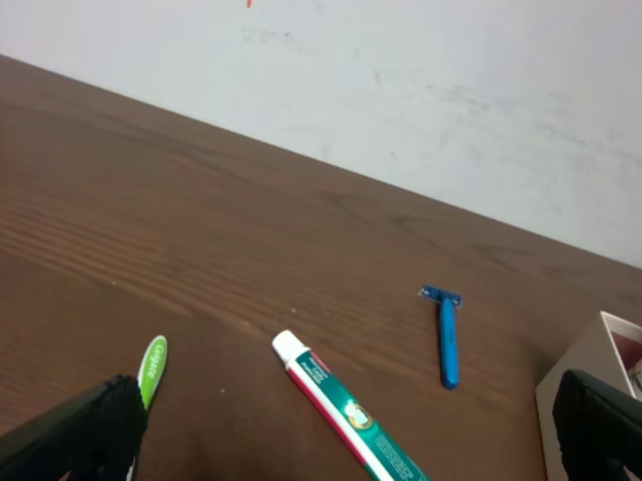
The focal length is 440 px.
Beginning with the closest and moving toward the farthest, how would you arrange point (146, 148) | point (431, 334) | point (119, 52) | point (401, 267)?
point (431, 334)
point (401, 267)
point (146, 148)
point (119, 52)

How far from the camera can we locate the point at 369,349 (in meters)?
0.339

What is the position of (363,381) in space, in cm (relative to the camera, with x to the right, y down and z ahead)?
(3.1, 10.1, 31.1)

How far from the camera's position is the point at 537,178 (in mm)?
573

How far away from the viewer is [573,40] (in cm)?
48.6

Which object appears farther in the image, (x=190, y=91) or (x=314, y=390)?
(x=190, y=91)

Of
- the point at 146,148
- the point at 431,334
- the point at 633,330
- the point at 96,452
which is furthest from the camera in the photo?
the point at 146,148

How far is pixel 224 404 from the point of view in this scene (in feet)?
0.878

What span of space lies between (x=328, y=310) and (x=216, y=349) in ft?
0.332

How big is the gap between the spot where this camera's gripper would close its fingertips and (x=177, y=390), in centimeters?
20.3

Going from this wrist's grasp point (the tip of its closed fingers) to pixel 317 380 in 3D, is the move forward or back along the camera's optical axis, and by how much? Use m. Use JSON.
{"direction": "forward", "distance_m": 0.181}

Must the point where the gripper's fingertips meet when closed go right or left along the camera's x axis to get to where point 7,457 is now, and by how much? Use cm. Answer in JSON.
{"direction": "left", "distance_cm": 4.8}

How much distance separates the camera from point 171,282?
342 millimetres

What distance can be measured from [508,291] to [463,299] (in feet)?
0.238

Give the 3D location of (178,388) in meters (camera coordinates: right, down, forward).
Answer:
(-0.087, 0.091, 0.269)

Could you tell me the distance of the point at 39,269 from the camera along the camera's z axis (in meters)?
0.318

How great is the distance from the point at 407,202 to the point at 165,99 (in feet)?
1.193

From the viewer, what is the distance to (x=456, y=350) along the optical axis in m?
0.343

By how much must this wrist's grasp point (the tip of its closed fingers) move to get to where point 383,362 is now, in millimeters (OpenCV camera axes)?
(45, 60, 237)

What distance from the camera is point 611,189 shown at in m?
0.562

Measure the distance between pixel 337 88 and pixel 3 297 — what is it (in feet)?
1.399

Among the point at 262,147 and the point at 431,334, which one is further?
the point at 262,147

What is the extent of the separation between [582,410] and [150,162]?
48.6 centimetres

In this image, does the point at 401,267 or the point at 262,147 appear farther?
the point at 262,147

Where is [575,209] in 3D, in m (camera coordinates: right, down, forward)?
(0.353, -0.044, 0.584)

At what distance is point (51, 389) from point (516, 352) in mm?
356

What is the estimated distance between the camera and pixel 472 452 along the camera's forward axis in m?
0.285
